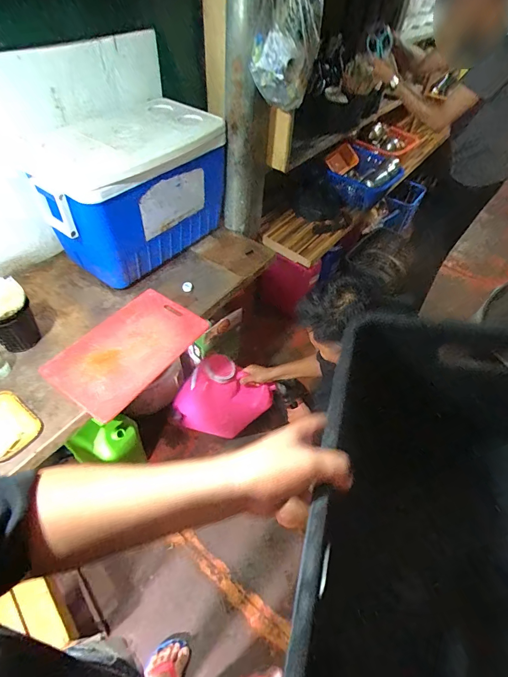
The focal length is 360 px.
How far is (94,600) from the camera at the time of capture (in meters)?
1.226

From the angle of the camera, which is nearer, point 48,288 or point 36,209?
point 36,209

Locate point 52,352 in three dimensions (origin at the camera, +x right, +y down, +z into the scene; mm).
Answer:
(-590, 42, 1046)

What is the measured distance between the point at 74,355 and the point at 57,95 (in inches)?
31.63

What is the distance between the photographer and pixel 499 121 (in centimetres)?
141.3

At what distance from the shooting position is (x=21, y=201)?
3.416 ft

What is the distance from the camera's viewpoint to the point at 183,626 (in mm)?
1214

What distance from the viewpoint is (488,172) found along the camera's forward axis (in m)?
1.575

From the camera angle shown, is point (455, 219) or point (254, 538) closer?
point (254, 538)

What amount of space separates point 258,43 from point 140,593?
1816 millimetres

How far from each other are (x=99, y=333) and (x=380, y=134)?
2001 mm

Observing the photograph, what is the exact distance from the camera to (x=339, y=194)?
1.863 metres

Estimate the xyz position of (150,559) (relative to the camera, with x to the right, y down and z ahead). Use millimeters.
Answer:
(-382, 820, 1324)

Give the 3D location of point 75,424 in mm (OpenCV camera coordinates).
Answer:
(-462, 223, 925)

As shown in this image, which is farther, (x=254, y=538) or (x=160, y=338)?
(x=254, y=538)

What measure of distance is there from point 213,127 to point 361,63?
89.7cm

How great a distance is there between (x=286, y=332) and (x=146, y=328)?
83.4 centimetres

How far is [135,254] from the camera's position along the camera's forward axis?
3.988 ft

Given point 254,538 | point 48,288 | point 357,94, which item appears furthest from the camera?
point 357,94

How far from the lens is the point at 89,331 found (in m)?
1.097

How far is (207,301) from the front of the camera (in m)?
1.229

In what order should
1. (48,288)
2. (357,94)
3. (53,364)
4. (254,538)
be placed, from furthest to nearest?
(357,94) > (254,538) > (48,288) > (53,364)

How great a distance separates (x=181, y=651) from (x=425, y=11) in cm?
291.4
